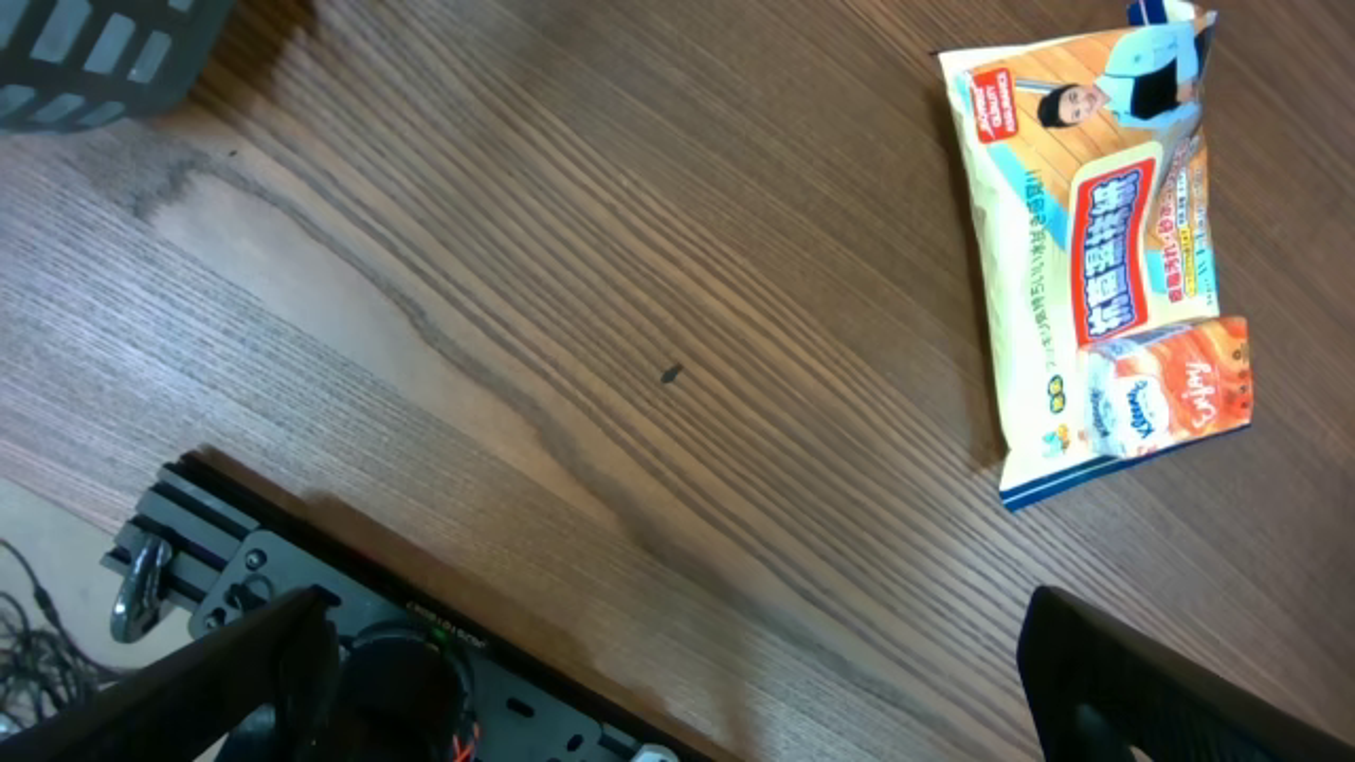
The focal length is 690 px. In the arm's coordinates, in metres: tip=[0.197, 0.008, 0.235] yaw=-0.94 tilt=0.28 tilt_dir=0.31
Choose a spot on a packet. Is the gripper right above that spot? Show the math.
Packet: at (1074, 106)
Going straight down, the gripper lands at: (631, 356)
Gap right in the image ≈ 0.186 m
Gap up in the image ≈ 0.113 m
Image right, in the arm's axes = (cos(yaw), sin(yaw)) = (cos(-0.94), sin(-0.94)) = (0.590, -0.808)
Image up, in the arm's axes = (-sin(yaw), cos(yaw)) = (0.808, 0.590)
Move = gap right · image right + gap up · image up = 0.186 · (0.590, -0.808) + 0.113 · (0.808, 0.590) = (0.201, -0.084) m
Target = tip + move = (0.197, 0.008) + (0.201, -0.084) = (0.398, -0.076) m
Distance to move = √(0.201² + (-0.084)²) = 0.218 m
Lined up (within 0.02 m)? 0.218 ≥ 0.02, so no
